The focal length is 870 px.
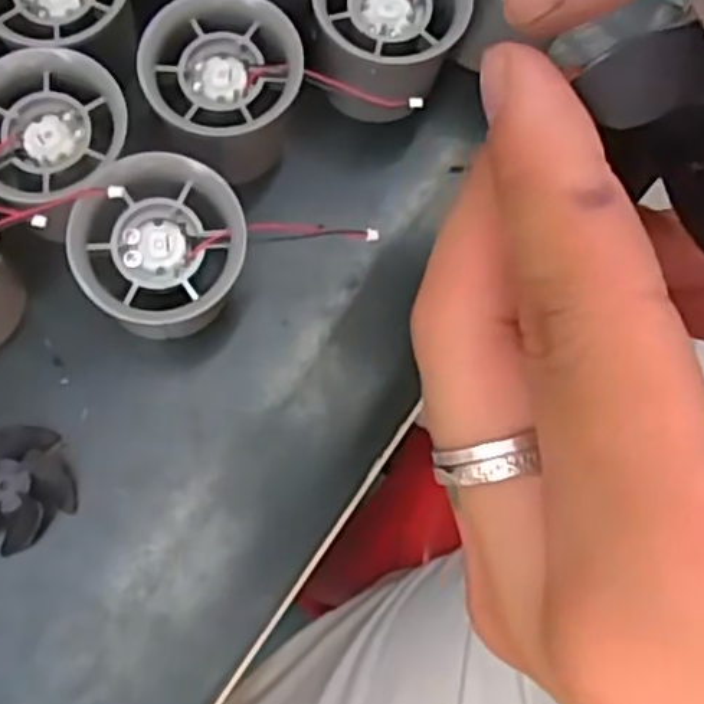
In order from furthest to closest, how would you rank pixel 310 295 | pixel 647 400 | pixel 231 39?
pixel 310 295 > pixel 231 39 > pixel 647 400

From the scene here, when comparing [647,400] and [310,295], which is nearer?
[647,400]

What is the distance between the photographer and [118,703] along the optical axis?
30.0cm

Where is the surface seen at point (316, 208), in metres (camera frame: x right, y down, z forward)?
(-0.015, -0.058, 0.342)

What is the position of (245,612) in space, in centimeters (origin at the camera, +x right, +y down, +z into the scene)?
(-3.8, 9.0, 31.1)

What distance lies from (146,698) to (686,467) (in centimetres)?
24.4

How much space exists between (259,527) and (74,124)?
0.513 feet

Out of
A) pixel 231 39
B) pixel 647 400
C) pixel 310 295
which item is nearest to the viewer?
pixel 647 400

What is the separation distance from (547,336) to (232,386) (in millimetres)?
215

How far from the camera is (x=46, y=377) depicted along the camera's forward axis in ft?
1.021

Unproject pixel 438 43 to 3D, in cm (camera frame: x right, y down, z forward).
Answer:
(3.0, -10.9, 30.2)

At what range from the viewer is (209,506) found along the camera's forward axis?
311 mm

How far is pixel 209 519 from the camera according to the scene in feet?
1.021

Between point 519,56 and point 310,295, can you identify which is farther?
point 310,295

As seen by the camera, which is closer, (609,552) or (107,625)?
(609,552)

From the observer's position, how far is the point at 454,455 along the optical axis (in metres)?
0.135

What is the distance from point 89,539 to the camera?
0.305 m

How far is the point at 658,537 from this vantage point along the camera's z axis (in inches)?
4.30

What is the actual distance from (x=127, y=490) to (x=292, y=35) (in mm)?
171

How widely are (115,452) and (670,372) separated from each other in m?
0.234

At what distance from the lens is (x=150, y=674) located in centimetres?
30.3

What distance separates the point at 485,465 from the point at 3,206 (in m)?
0.205

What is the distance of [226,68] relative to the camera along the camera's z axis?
0.976 feet
